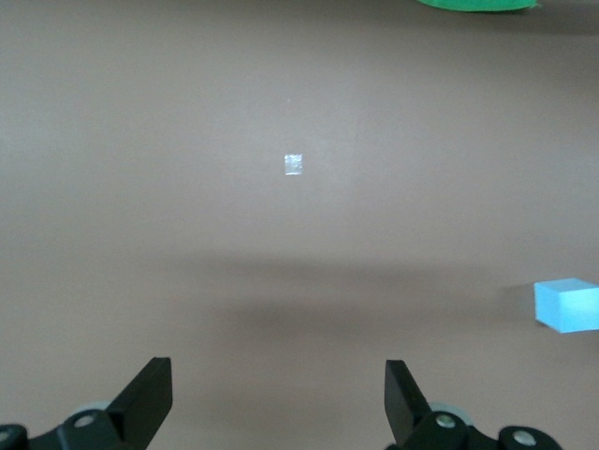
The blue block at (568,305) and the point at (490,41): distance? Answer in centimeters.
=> 39.8cm
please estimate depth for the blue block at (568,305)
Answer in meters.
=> 0.517m
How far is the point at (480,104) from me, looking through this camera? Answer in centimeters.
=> 53.5cm
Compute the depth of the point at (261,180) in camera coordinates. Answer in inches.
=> 21.5in
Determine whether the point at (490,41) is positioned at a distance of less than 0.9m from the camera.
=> yes
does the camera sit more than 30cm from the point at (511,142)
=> yes
